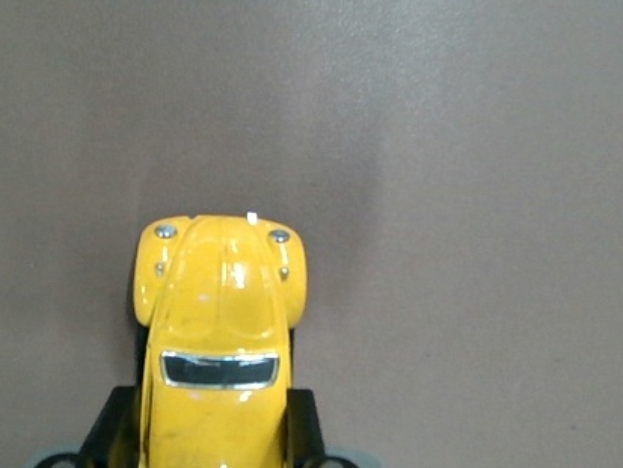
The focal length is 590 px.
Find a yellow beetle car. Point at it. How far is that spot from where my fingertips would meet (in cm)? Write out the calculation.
Where the fingertips would meet: pixel (215, 421), depth ≈ 16.4 cm
Yellow beetle car: pixel (213, 364), depth ≈ 13.8 cm
Forward = object depth - fingertip depth = 13.8 - 16.4 = -2.6 cm
Right of the fingertips ≈ 0.1 cm
Down from the fingertips ≈ -2.3 cm
Straight-line distance = sqrt(forward^2 + right^2 + down^2) = sqrt((-2.6)^2 + 0.1^2 + (-2.3)^2) = 3.5 cm
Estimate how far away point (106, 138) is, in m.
0.173
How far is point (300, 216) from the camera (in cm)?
17.7
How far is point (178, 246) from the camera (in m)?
0.150
